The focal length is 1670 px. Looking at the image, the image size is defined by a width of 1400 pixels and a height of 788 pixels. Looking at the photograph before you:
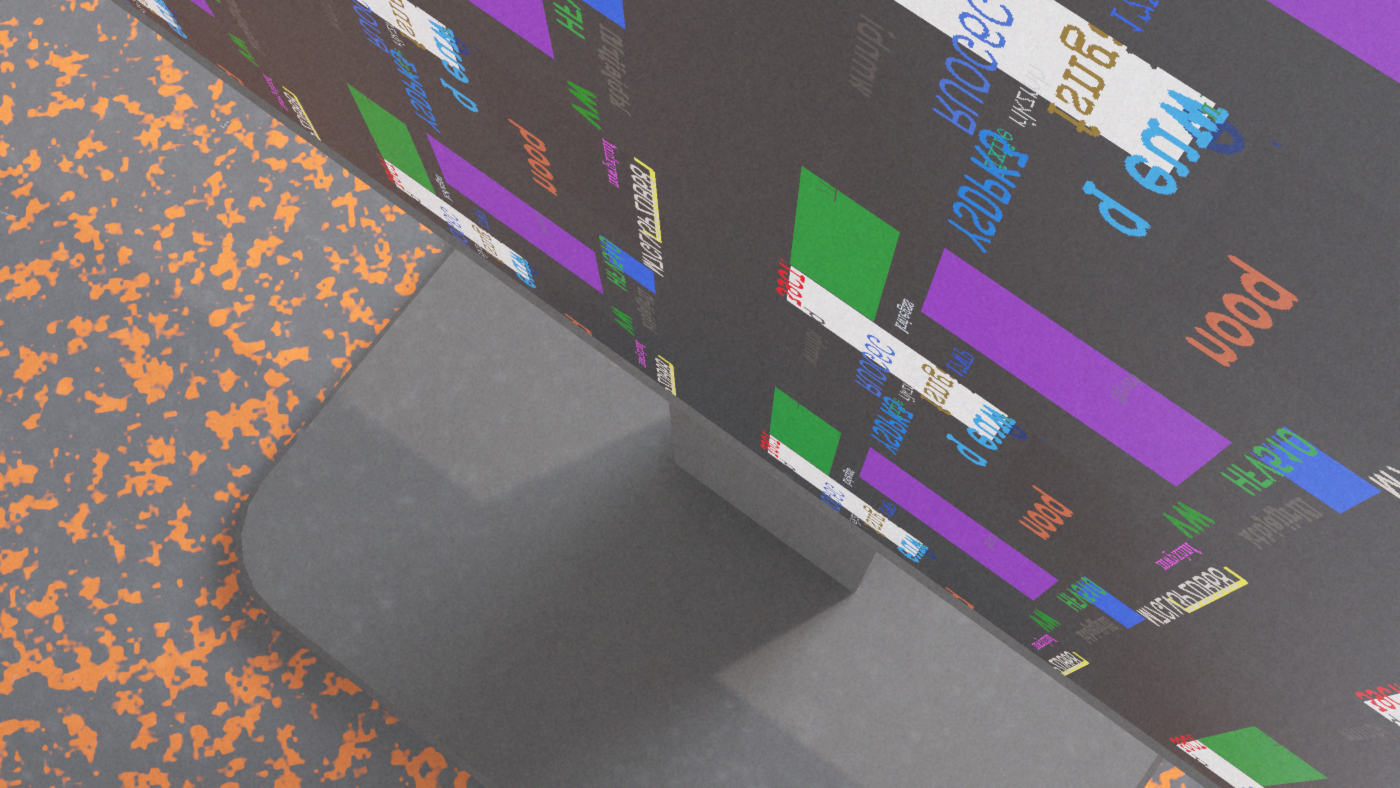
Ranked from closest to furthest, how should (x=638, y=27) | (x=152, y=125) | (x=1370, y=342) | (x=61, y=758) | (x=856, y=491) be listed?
(x=1370, y=342) → (x=638, y=27) → (x=856, y=491) → (x=61, y=758) → (x=152, y=125)

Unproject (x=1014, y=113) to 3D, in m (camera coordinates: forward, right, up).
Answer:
(0.131, 0.025, 0.022)

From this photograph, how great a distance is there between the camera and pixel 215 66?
1.060 feet

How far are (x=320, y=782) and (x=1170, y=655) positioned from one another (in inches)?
9.63

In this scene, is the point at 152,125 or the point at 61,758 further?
the point at 152,125

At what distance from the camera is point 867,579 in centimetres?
41.2

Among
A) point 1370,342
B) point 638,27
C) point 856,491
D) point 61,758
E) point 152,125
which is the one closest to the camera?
point 1370,342

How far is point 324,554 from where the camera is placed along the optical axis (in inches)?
16.33

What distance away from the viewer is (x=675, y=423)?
377 mm

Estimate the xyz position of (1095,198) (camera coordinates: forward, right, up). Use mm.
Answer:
(134, 32, 16)

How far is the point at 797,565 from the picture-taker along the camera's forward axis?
16.25 inches

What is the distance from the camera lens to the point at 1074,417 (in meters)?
0.179

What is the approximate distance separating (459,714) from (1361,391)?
11.93 inches

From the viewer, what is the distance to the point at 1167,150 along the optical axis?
121 mm

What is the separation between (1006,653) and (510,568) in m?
0.123

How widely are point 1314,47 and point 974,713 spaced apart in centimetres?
31.9

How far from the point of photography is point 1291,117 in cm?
10.8

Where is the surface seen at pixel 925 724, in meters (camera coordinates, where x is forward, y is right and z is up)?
(0.402, 0.054, -0.079)

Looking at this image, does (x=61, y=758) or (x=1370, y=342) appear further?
(x=61, y=758)

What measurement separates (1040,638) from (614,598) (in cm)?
15.6

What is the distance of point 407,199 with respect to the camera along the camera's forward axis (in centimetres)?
30.9

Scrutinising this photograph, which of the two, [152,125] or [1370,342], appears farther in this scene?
[152,125]

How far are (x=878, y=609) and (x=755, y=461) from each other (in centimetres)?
11.6
